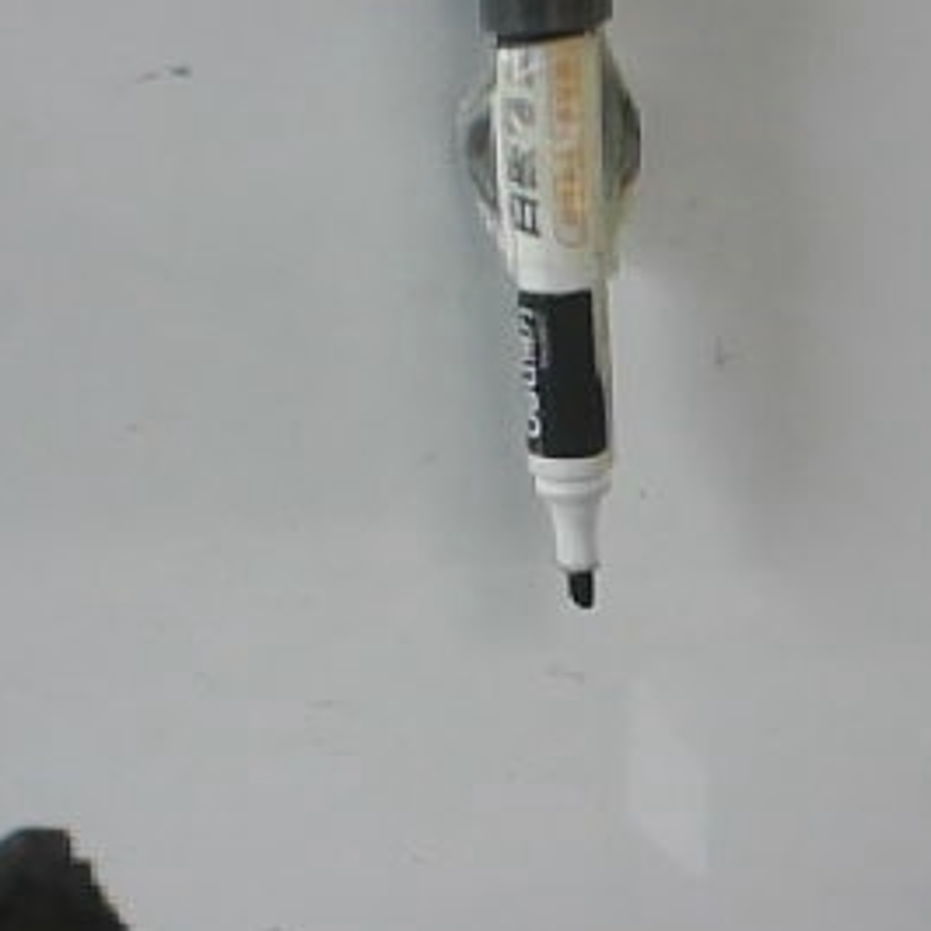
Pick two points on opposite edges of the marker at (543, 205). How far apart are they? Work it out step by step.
Actual size: about 1.9 cm
Edges: (490, 207), (612, 204)
Size in the image = sqrt((612 - 490)^2 + (207 - 204)^2) = 122 px
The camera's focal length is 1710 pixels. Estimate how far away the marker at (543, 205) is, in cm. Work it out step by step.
Depth = focal length * actual size / size in the image = 1710 * 1.9 / 122 = 26.6 cm
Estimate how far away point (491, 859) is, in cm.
35.3
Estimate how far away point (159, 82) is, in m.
0.28
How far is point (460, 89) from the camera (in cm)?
28.5
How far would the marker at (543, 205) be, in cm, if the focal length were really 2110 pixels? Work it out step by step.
Depth = focal length * actual size / size in the image = 2110 * 1.9 / 122 = 32.9 cm
